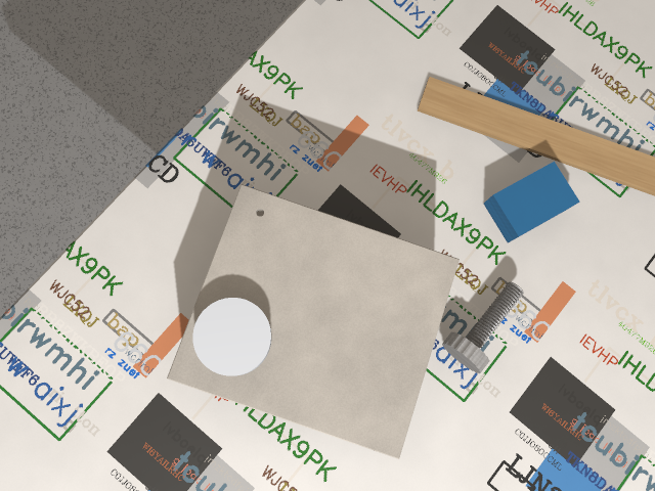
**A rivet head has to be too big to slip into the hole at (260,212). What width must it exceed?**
~0.004 metres

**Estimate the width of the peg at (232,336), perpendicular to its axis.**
~0.040 metres

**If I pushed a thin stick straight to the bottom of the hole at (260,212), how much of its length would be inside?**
~0.003 metres

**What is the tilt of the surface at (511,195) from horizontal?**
~0 degrees

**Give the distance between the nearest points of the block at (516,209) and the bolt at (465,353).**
~0.028 metres

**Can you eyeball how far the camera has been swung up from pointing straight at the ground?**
~12 degrees

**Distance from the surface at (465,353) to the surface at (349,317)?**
~0.083 metres

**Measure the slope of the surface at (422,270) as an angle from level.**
~0 degrees

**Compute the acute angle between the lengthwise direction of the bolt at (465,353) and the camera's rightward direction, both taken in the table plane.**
~50 degrees

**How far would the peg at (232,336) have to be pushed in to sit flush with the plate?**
~0.012 metres

